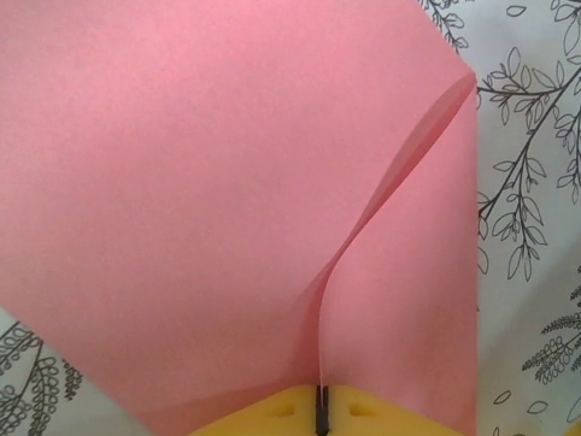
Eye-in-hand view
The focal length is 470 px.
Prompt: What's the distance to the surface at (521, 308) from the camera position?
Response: The surface at (521, 308) appears at a camera distance of 0.110 meters.

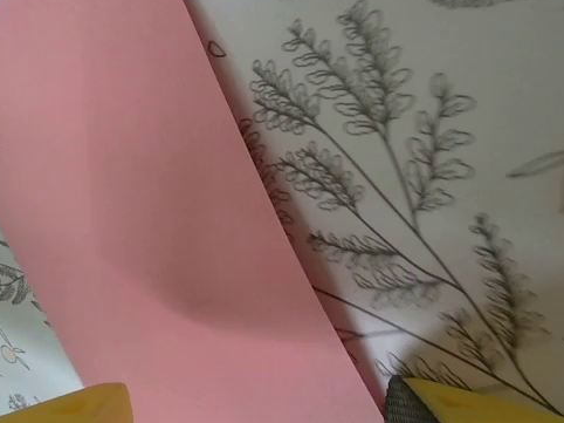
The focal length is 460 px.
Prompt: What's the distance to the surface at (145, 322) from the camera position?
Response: The surface at (145, 322) appears at a camera distance of 0.122 meters.

